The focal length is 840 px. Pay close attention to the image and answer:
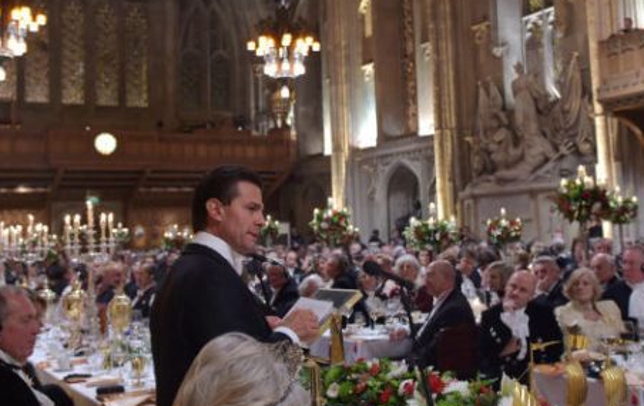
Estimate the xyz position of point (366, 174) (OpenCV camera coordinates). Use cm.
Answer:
(121, -77, 2273)

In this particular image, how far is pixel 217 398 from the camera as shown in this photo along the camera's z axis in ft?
5.05

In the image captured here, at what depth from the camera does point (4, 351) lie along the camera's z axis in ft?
11.3

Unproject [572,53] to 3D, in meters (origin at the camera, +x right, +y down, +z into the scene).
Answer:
(4.88, -2.92, 16.08)

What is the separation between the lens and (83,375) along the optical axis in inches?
206

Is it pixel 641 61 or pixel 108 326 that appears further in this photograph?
pixel 641 61

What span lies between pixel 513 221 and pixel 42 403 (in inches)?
488

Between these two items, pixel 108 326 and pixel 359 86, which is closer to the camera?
pixel 108 326

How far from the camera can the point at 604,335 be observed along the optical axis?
477 centimetres

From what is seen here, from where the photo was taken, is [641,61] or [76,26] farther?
[76,26]

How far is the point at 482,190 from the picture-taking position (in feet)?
58.4

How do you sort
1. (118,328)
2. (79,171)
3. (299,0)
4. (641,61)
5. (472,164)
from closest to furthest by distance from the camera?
(118,328)
(641,61)
(472,164)
(79,171)
(299,0)

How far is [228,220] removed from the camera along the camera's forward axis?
270 cm

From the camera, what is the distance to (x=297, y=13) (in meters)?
26.0

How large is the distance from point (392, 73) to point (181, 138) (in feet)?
19.3

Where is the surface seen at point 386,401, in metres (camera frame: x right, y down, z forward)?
(0.23, 0.69, 2.98)

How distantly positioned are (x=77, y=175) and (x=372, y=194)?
24.9 ft

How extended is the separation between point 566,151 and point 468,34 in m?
4.55

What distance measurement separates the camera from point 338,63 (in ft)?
76.3

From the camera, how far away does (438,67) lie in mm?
19157

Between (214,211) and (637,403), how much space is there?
2.41 m

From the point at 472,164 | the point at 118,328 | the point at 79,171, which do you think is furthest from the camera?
the point at 79,171

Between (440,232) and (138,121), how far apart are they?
45.6 ft
